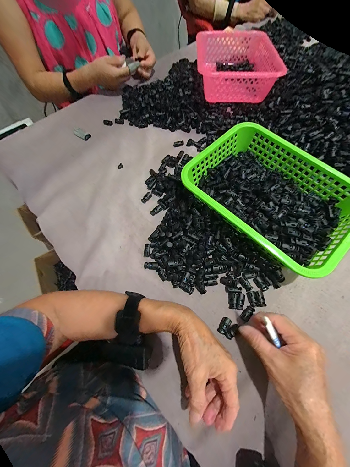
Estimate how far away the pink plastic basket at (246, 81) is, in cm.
53.3
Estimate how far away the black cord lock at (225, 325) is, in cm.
30.1
